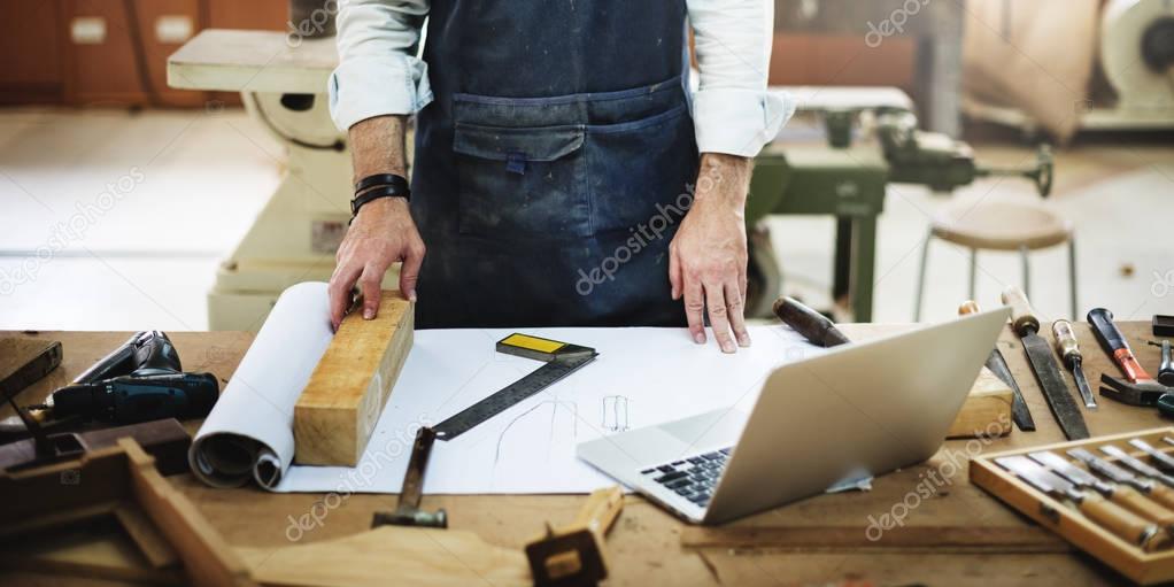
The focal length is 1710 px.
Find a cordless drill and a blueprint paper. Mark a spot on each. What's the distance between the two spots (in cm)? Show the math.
Cordless drill: pixel (137, 386), depth ≈ 183.7 cm
Blueprint paper: pixel (469, 378), depth ≈ 195.7 cm
Difference across the image ≈ 34.8 cm
Depth difference = 195.7 - 183.7 = 12.0 cm
Total distance = sqrt(difference across the image^2 + depth difference^2) = sqrt(34.8^2 + 12.0^2) = 36.8 cm
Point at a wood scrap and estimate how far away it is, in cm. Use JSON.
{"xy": [886, 542], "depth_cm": 162.9}
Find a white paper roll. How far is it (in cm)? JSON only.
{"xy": [265, 394], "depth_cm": 177.6}
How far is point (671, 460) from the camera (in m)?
1.759
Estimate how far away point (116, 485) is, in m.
1.624
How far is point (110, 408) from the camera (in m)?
1.822
